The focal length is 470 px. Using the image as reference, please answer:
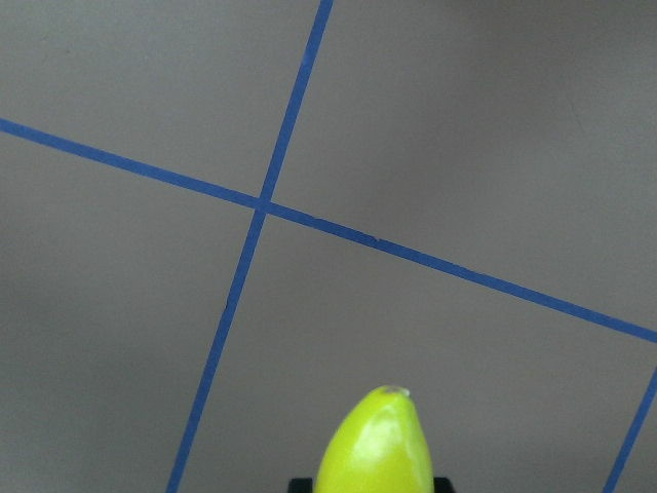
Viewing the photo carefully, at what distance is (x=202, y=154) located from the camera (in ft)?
1.308

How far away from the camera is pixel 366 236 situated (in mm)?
413

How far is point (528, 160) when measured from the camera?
1.344 ft

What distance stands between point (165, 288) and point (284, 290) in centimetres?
10.3

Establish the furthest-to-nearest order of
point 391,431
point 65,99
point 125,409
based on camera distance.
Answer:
point 125,409 → point 65,99 → point 391,431

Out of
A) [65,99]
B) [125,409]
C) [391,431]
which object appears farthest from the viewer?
[125,409]

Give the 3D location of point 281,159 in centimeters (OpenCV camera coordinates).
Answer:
(-4.0, -7.2, 40.2)

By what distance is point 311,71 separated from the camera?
0.393 metres

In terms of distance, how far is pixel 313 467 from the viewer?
44.2cm

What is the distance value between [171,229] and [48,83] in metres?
0.153

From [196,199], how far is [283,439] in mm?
231

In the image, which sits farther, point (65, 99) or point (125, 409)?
point (125, 409)

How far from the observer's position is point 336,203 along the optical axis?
40.9 cm

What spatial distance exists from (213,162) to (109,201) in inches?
3.70

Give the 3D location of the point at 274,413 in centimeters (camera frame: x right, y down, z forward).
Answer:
(-4.9, 15.4, 43.2)

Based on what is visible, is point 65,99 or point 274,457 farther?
point 274,457

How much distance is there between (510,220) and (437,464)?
23.7 cm

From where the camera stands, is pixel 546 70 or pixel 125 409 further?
pixel 125 409

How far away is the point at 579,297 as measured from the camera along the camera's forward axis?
42.8cm

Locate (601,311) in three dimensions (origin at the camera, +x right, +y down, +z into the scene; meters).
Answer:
(0.248, 0.061, 0.431)

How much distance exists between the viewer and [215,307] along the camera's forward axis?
417mm

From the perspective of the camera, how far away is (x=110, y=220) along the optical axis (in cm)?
40.3

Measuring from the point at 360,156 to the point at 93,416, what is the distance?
0.332m
